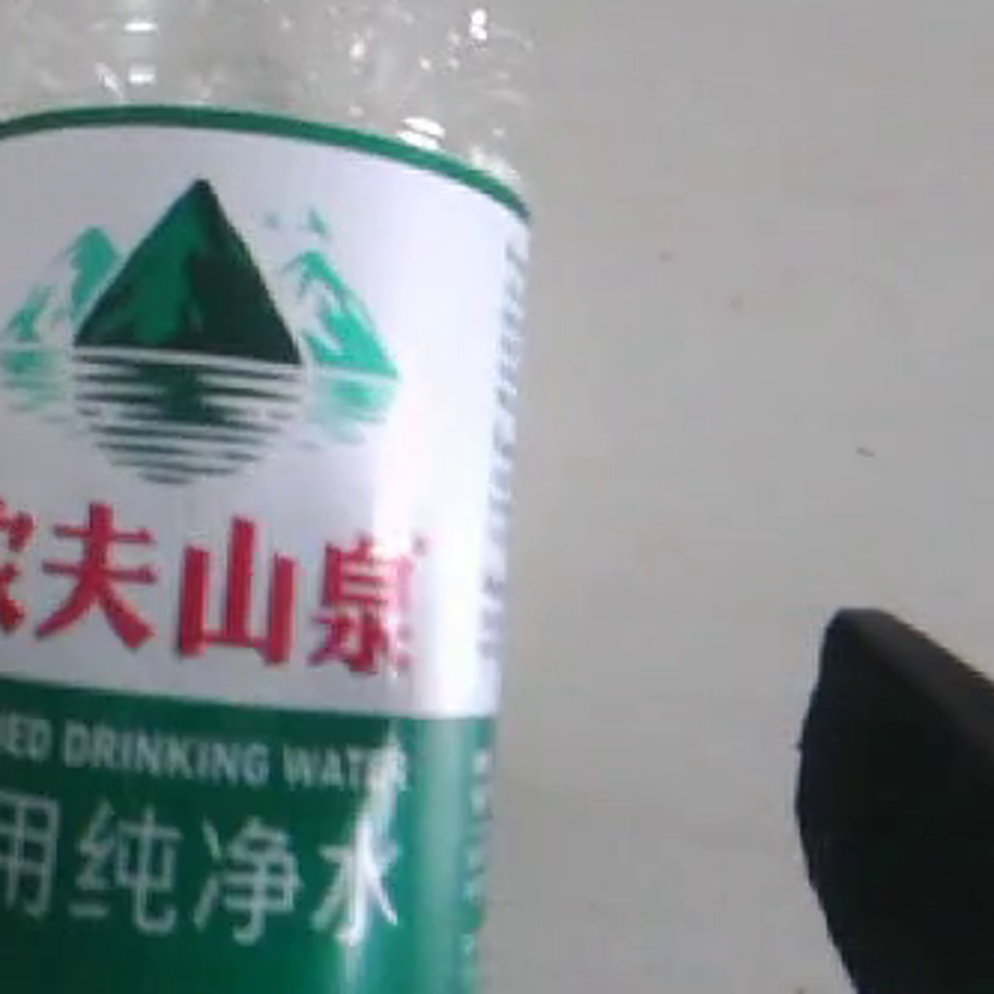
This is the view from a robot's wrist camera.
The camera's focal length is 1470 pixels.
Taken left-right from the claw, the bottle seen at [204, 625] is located 1cm left.
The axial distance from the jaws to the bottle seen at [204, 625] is 1cm.
